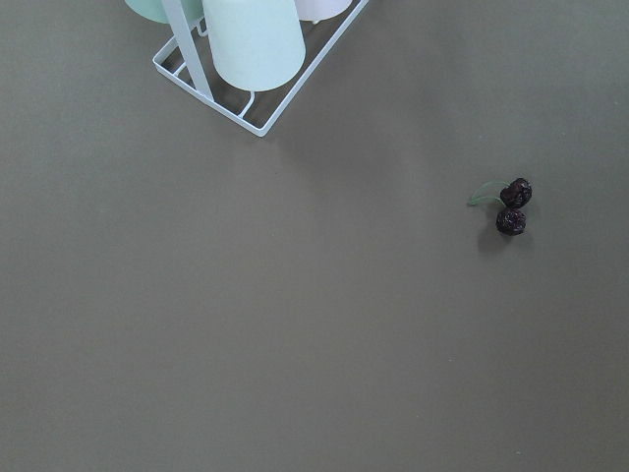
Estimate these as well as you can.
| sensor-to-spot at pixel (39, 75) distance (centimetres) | 45.6 |
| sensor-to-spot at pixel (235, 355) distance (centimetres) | 39.5 |
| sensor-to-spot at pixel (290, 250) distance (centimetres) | 41.8 |
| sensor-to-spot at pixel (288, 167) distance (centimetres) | 43.8 |
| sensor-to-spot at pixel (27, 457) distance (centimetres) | 37.2 |
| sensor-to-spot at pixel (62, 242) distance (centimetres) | 41.5 |
